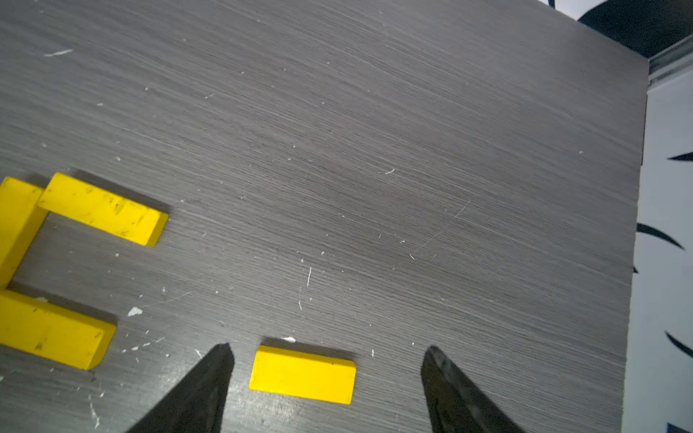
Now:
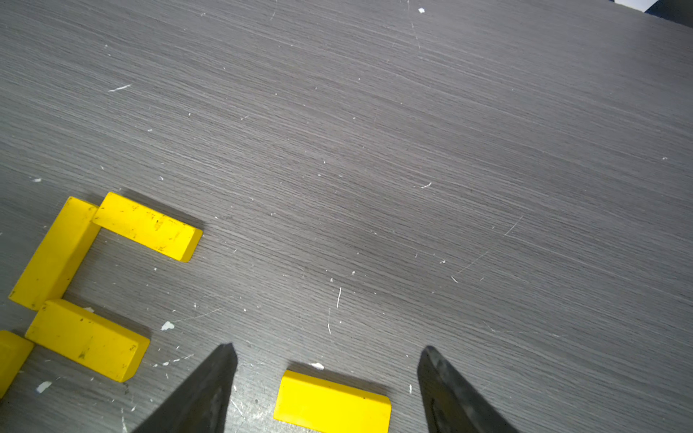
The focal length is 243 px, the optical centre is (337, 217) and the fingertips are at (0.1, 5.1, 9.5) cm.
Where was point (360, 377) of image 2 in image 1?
[328, 346]
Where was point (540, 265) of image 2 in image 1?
[482, 242]
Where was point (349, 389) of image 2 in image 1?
[319, 357]
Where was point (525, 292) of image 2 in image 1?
[469, 265]
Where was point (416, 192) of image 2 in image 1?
[381, 177]
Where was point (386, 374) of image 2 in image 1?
[351, 341]
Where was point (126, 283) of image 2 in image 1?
[84, 270]
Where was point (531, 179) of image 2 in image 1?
[478, 167]
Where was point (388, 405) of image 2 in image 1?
[354, 368]
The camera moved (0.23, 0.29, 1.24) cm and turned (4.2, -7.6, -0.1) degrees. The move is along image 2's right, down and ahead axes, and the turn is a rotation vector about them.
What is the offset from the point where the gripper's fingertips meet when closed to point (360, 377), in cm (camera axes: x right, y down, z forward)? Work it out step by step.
Same point in image 1: (328, 346)
Lens distortion: small
With the camera's turn undone = (328, 346) rotated by (-4.2, 7.6, 0.1) degrees = (360, 370)
Disparity in y = 370 − 377 = -7 px, too small to triangulate
Depth by eye ≈ 20.6 cm
Right of the camera ≈ 2.0 cm
Down from the camera ≈ 12.6 cm
From the fingertips = (right, down, depth) − fingertips = (2.0, 12.6, 20.6) − (0.1, 5.1, 9.5) = (1.9, 7.5, 11.1) cm
Between the fingers? no
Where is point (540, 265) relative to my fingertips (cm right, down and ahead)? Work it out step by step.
Same point in image 1: (482, 242)
Lens distortion: small
With the camera's turn undone = (482, 242) rotated by (-4.2, 7.6, 0.1) degrees = (532, 264)
Disparity in x = 532 − 540 = -8 px, too small to triangulate
Depth by eye ≈ 22.7 cm
Right of the camera ≈ 19.1 cm
Down from the camera ≈ 4.1 cm
From the fingertips = (right, down, depth) − fingertips = (19.1, 4.1, 22.7) − (0.1, 5.1, 9.5) = (19.0, -1.0, 13.2) cm
Between the fingers? no
